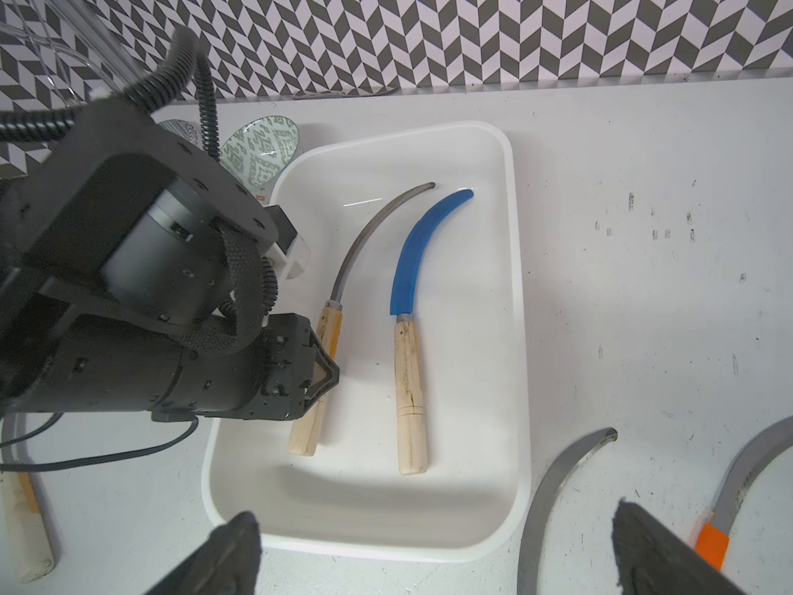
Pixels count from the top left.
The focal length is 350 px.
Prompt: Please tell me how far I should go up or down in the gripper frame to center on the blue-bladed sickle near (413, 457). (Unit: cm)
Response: down: 13.4

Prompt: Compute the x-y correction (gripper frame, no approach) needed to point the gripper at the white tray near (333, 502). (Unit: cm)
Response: left: 6.6 / down: 16.9

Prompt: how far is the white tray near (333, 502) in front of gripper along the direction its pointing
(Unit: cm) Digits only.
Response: 13.8

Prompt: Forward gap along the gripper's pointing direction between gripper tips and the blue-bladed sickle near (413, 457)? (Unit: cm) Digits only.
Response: 15.1

